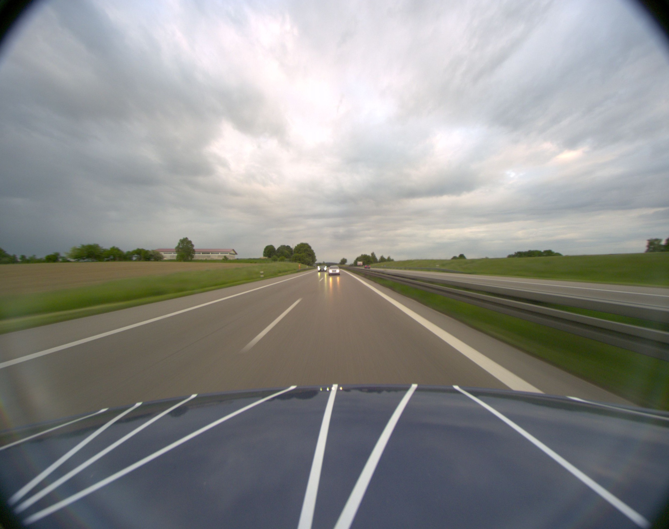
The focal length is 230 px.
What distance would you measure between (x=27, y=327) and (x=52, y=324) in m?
0.48

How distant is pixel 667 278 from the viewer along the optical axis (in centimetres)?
1645

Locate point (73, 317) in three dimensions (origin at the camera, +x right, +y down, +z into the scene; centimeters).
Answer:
(-901, 172, 808)

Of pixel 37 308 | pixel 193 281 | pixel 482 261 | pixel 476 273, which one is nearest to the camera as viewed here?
pixel 37 308

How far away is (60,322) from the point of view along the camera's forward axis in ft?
24.8

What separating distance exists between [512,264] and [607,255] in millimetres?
8578

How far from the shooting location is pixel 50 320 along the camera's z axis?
7.57 meters

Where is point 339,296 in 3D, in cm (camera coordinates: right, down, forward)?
(17, 150, 1213)

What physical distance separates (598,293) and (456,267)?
103 feet

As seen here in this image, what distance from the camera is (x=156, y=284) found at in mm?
15585

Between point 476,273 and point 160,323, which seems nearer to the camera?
point 160,323

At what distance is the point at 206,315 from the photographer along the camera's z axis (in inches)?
328

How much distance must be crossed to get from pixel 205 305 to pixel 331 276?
68.4 feet

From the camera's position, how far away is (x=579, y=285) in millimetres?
16518

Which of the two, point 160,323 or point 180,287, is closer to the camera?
point 160,323

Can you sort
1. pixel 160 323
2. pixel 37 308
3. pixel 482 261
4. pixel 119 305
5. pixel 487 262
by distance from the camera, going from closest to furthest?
pixel 160 323, pixel 37 308, pixel 119 305, pixel 487 262, pixel 482 261

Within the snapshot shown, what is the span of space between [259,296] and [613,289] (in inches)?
820

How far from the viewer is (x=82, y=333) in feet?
21.1

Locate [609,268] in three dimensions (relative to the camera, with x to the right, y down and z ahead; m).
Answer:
(24.78, 0.14, 21.27)

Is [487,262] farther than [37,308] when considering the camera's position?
Yes

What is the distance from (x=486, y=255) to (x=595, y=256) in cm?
2150

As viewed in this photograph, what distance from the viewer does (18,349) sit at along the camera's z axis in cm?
518

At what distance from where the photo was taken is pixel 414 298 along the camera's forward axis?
1046 cm
